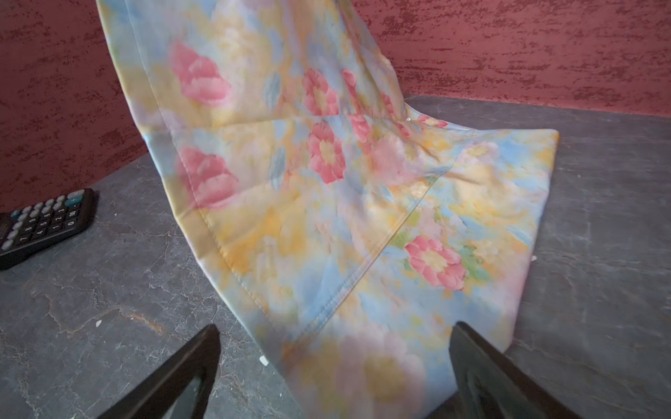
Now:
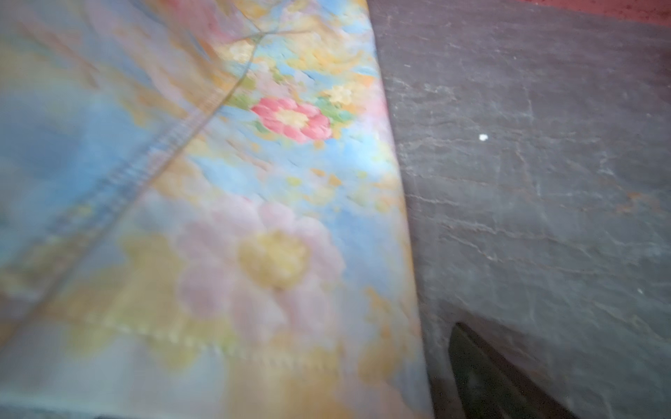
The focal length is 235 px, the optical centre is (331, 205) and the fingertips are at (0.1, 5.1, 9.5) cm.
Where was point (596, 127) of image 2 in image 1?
[667, 258]
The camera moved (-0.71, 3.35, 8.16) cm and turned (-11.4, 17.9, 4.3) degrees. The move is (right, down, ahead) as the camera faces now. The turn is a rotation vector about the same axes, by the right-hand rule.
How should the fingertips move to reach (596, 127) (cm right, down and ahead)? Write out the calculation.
Match in image 1: (667, 258)
Lens distortion: small
Without the rotation = (667, 258) rotated by (11.4, -17.9, -4.3) degrees = (507, 186)
Disparity in x = 507 − 596 = -89 px
Pixels from centre = 507 − 331 = 176 px
Depth = (focal length × move right − pixels from centre × move ahead) / disparity = (235 × (-0.71) − 176 × 8.16) / (-89) = (-166.85 − 1436.16) / (-89) = -1603.01 / (-89) = 18.0 cm
Right of the camera ≈ 20.4 cm
Down from the camera ≈ -5.6 cm
Offset = (right, down, depth) − fingertips = (20.4, -5.6, 18.0) − (0.1, 5.1, 9.5) = (20.3, -10.7, 8.5) cm
If I closed now, would that point be between the fingertips? no
